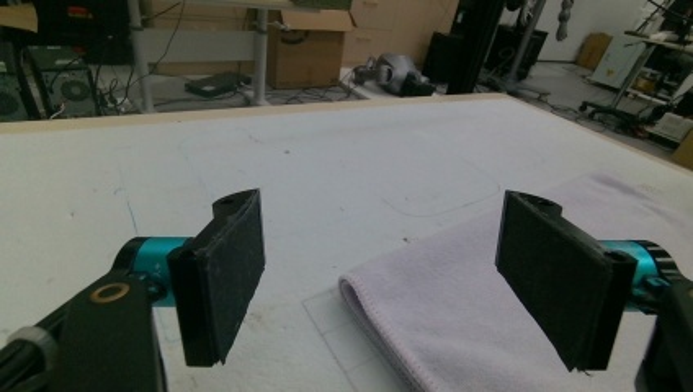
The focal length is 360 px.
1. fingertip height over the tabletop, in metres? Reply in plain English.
The drop is 0.101 meters.
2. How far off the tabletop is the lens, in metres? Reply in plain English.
The camera is at 0.168 meters.
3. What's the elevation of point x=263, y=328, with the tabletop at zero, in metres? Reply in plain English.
Its height is 0.000 meters.
